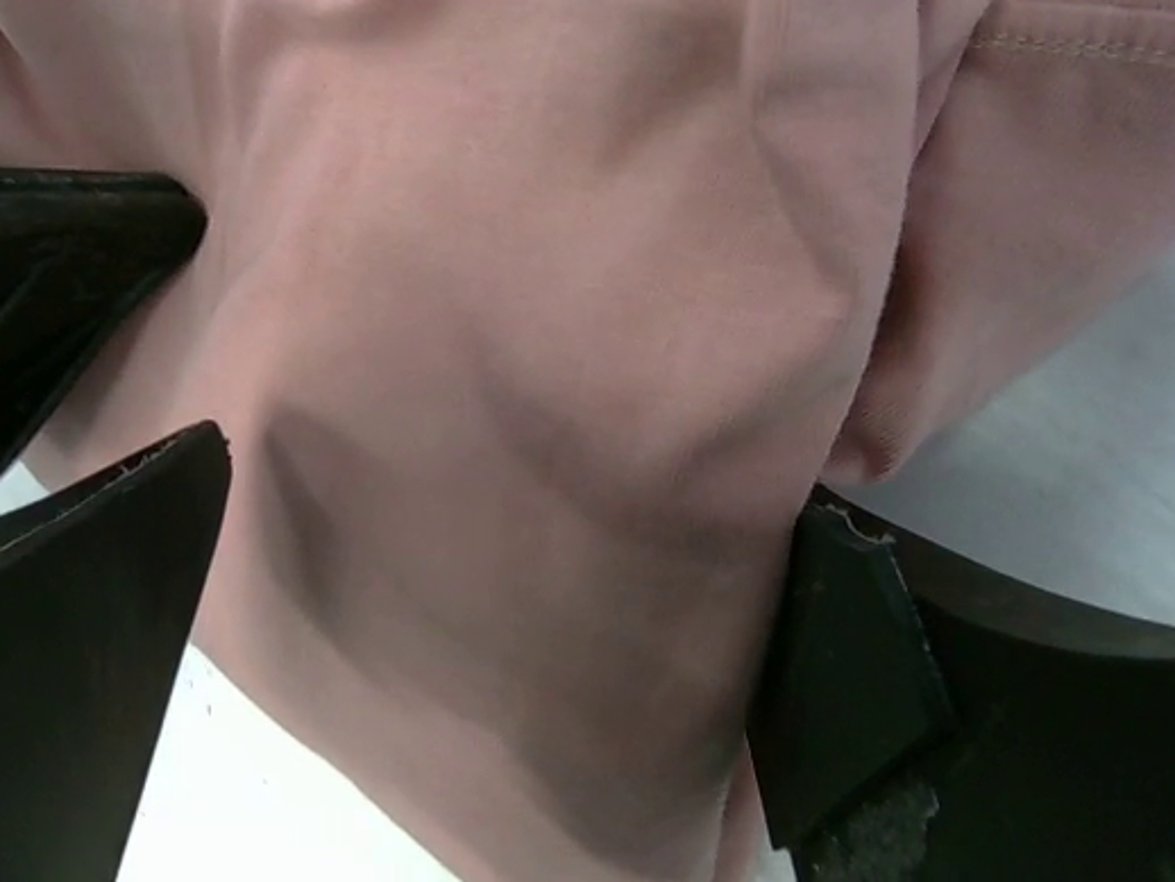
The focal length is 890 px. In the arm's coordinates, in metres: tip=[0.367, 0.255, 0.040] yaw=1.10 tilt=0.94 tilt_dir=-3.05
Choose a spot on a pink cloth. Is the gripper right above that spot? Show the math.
Pink cloth: at (652, 150)
Going straight down, the gripper lands at: (462, 450)
Error right in the image ≈ 0.037 m
Error up in the image ≈ 0.047 m
Image right, in the arm's axes = (cos(yaw), sin(yaw)) = (cos(1.10), sin(1.10)) = (0.454, 0.891)
Image up, in the arm's axes = (-sin(yaw), cos(yaw)) = (-0.891, 0.454)
Move = error right × image right + error up × image up = 0.037 × (0.454, 0.891) + 0.047 × (-0.891, 0.454) = (-0.025, 0.054) m
Target = tip + move = (0.367, 0.255) + (-0.025, 0.054) = (0.342, 0.309) m
Length of the move = √((-0.025)² + 0.054²) = 0.060 m
Lined up (within 0.02 m)? 0.060 ≥ 0.02, so no
